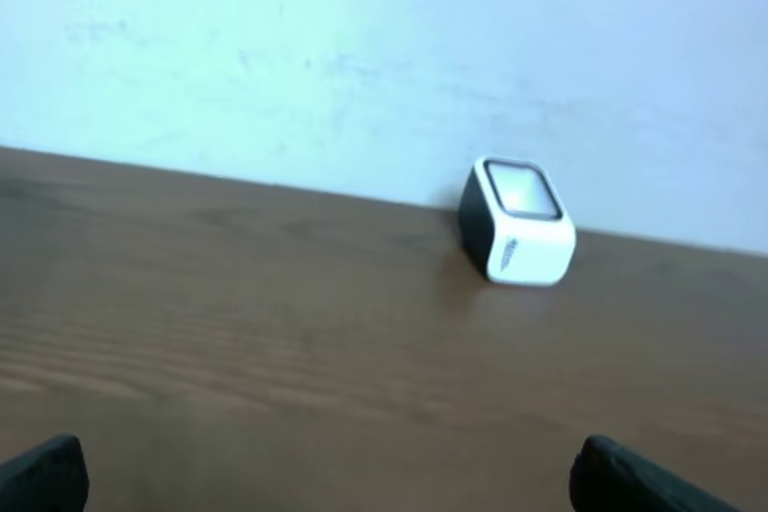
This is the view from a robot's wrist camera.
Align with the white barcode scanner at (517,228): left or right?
right
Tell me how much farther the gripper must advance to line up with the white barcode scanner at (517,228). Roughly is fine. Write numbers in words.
three hundred seventy-four millimetres
